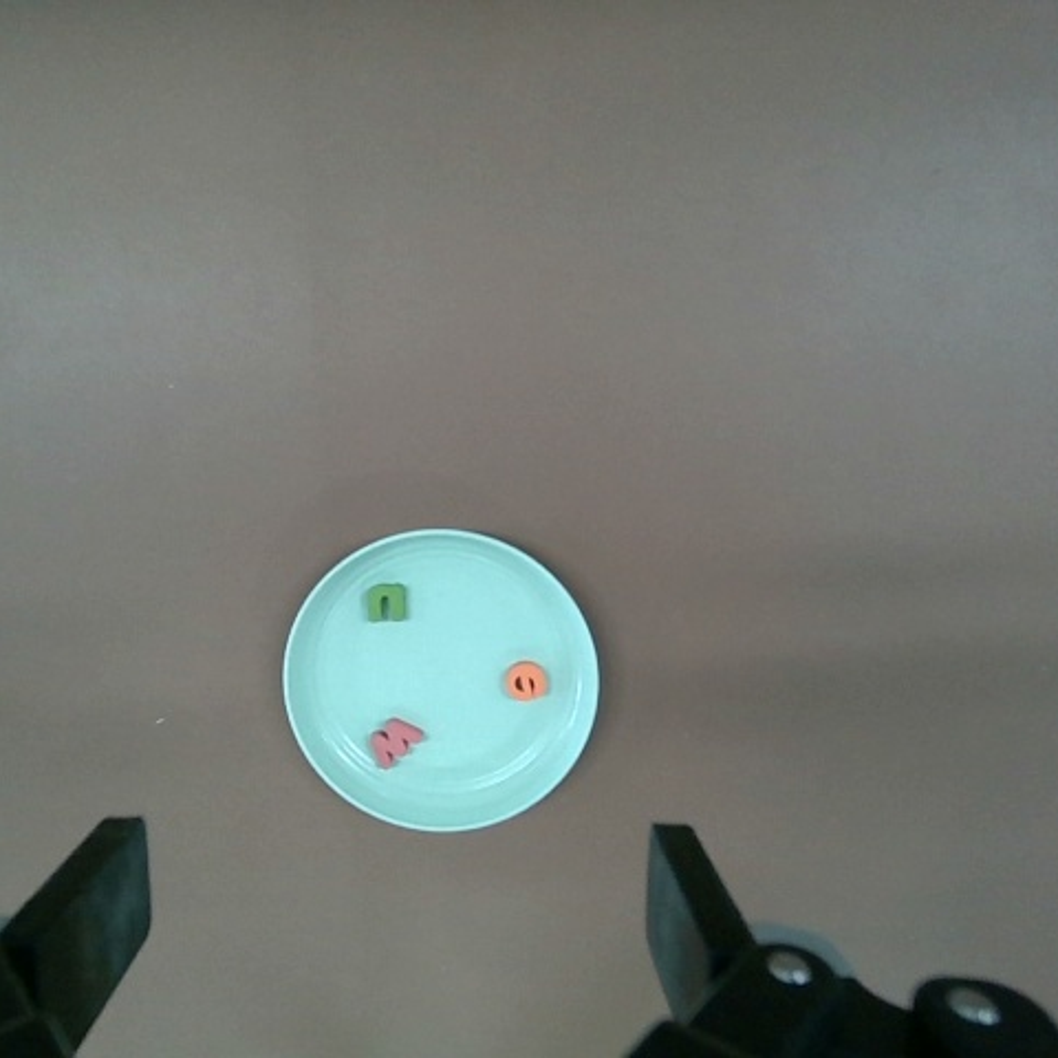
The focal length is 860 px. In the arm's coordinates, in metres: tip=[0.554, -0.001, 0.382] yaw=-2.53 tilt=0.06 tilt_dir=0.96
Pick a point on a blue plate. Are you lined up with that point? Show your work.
Blue plate: pixel (371, 662)
Spot straight below the gripper: (471, 547)
Offset right in the image ≈ -0.067 m
Offset up in the image ≈ -0.078 m
Image right, in the arm's axes = (cos(yaw), sin(yaw)) = (cos(-2.53), sin(-2.53)) = (-0.819, -0.574)
Image up, in the arm's axes = (-sin(yaw), cos(yaw)) = (0.574, -0.819)
Move = offset right * image right + offset up * image up = -0.067 * (-0.819, -0.574) + (-0.078) * (0.574, -0.819) = (0.010, 0.102) m
New position = tip + move = (0.554, -0.001) + (0.010, 0.102) = (0.564, 0.101) m
Length of the move = sqrt(0.010^2 + 0.102^2) = 0.102 m
Lined up (within 0.02 m)? 0.102 >= 0.02, so no
